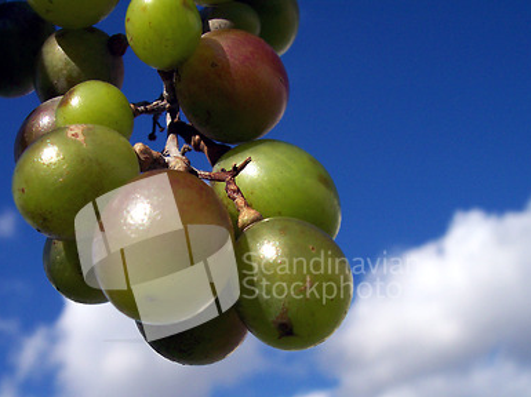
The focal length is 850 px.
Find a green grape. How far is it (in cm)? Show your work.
Pixel: (159, 244)
Edges: (139, 319), (179, 171)
Size in the image = sqrt((179 - 139)^2 + (319 - 171)^2) = 153 px
Physical size: about 2.0 cm
Depth = focal length * physical size / size in the image = 850 * 2.0 / 153 = 11.1 cm
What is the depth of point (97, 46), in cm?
15.2
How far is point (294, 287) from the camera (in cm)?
11.7
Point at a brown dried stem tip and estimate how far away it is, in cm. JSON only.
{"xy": [235, 192], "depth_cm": 12.8}
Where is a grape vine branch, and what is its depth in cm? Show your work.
Pixel: (192, 144)
Edges: (145, 102), (255, 221)
Size in the image = sqrt((255 - 145)^2 + (221 - 102)^2) = 162 px
Physical size: about 2.8 cm
Depth = focal length * physical size / size in the image = 850 * 2.8 / 162 = 14.7 cm
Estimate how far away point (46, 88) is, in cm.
15.5
